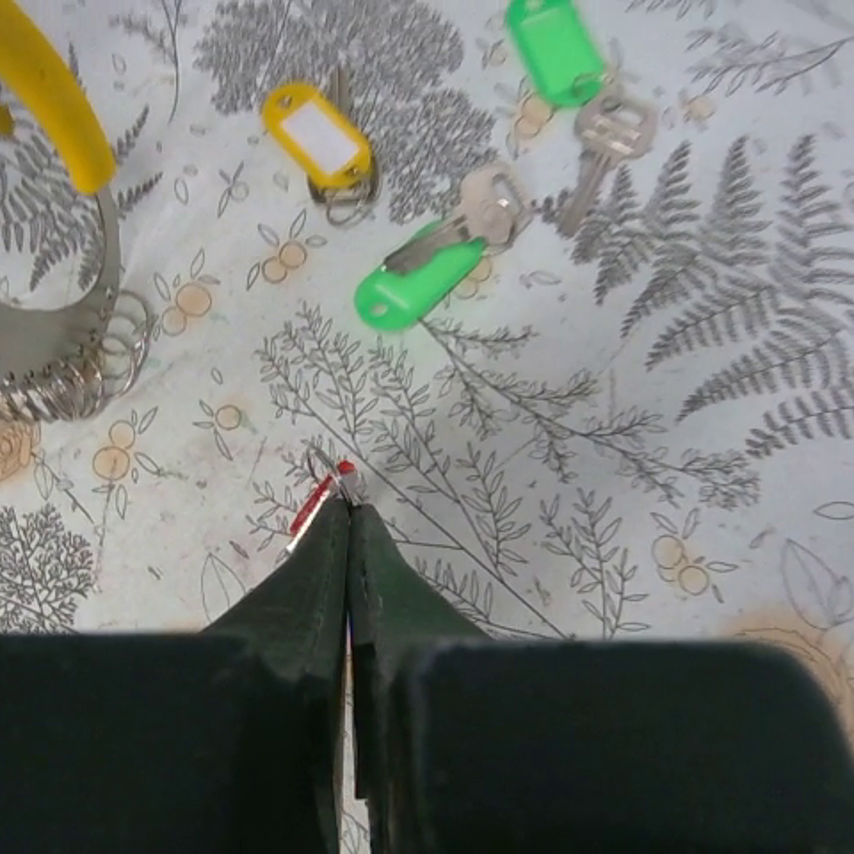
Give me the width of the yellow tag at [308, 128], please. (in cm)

2 centimeters

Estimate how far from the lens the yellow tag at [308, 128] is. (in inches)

9 inches

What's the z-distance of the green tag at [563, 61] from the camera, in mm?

227 millimeters

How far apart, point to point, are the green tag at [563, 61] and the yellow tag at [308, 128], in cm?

9 centimeters

